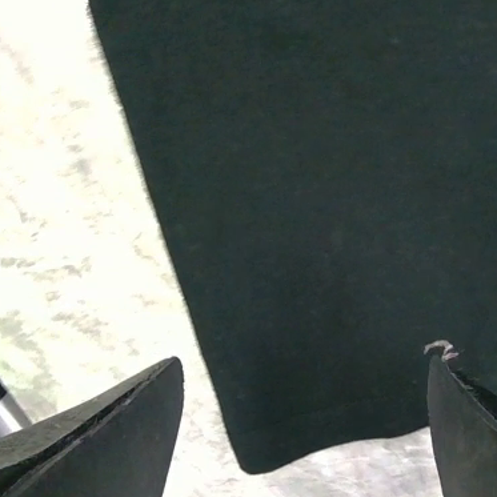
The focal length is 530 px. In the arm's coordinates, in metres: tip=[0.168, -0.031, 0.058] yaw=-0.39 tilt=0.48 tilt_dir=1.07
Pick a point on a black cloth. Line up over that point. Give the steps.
Black cloth: pixel (495, 172)
Going straight down, the gripper lands at: (300, 302)
Error right in the picture ≈ 0.069 m
Error up in the picture ≈ 0.047 m
Picture right, in the arm's axes = (cos(yaw), sin(yaw)) = (cos(-0.39), sin(-0.39)) = (0.925, -0.380)
Picture up, in the arm's axes = (-sin(yaw), cos(yaw)) = (0.380, 0.925)
Move = error right × picture right + error up × picture up = 0.069 × (0.925, -0.380) + 0.047 × (0.380, 0.925) = (0.082, 0.017) m
Goal = tip + move = (0.168, -0.031) + (0.082, 0.017) = (0.250, -0.014) m
Length of the move = √(0.082² + 0.017²) = 0.084 m
Lined up to begin with (within 0.02 m)? 0.084 ≥ 0.02, so no
